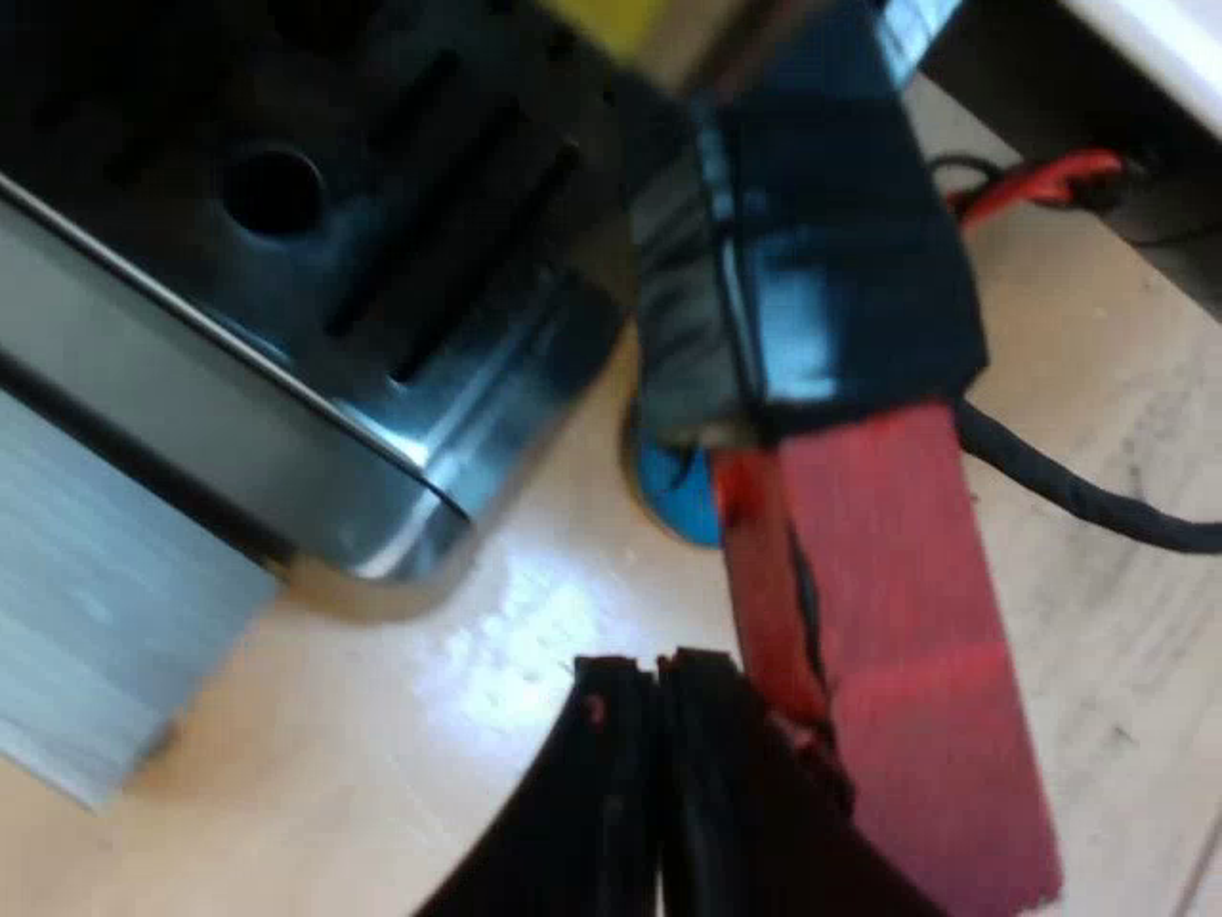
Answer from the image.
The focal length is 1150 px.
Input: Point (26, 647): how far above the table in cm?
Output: It's 5.1 centimetres up.
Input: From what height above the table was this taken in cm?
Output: The camera is at 27.8 centimetres.
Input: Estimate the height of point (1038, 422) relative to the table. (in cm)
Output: Its height is 0.0 centimetres.
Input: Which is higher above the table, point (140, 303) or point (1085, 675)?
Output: Point (140, 303) is higher.
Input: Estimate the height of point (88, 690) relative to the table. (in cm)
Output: It's 5.1 centimetres up.
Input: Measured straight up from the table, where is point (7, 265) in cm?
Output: It's 5.3 centimetres up.
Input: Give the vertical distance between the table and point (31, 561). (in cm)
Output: It's 5.1 centimetres up.
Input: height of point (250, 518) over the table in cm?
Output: Its height is 5.0 centimetres.
